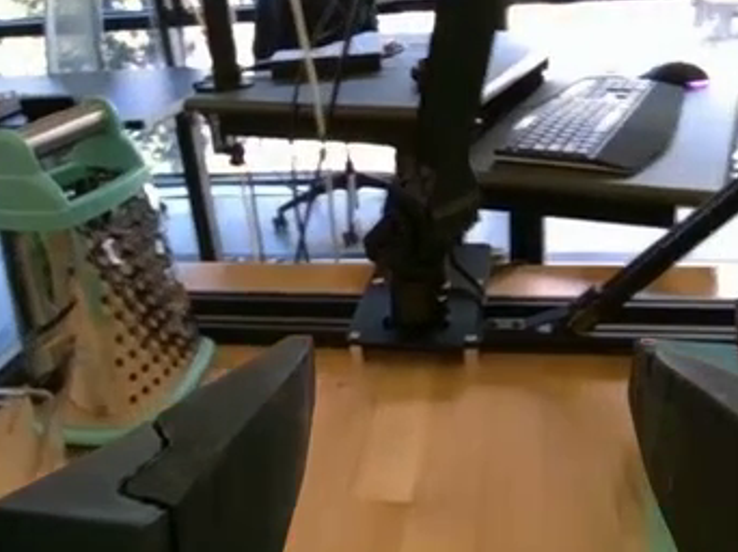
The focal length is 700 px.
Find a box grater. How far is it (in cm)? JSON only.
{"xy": [119, 350], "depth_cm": 54.4}
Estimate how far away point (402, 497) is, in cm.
49.8
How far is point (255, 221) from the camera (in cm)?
305.3
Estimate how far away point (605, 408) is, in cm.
57.3
